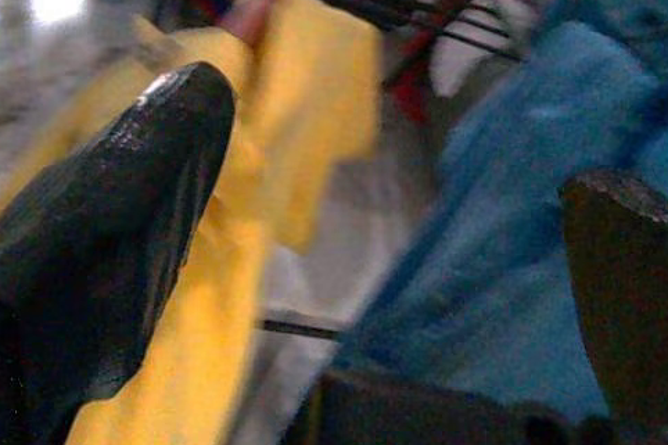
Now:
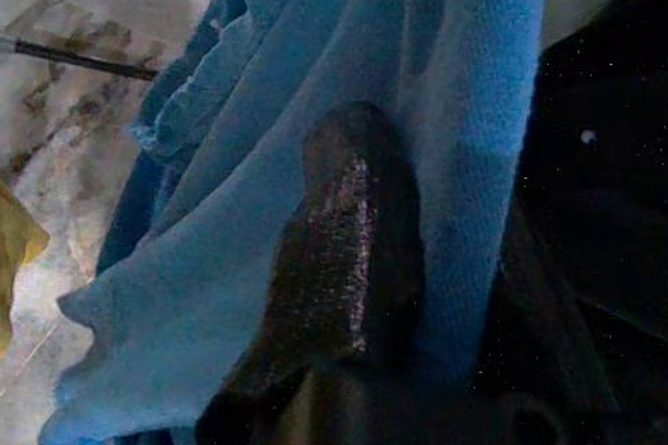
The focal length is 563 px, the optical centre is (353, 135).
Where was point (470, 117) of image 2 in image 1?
moved
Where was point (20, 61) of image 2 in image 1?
hidden
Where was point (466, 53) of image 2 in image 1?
moved
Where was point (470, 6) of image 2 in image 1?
moved
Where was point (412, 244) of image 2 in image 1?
on the gripper
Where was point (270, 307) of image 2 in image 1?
on the gripper
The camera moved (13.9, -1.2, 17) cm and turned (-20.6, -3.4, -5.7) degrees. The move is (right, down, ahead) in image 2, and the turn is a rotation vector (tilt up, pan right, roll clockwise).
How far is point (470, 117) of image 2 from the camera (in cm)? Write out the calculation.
In image 1: it moved, so can't triangulate
Depth ≈ 6.3 cm
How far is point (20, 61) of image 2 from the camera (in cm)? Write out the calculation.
In image 1: hidden, so can't triangulate
Depth ≈ 75.1 cm
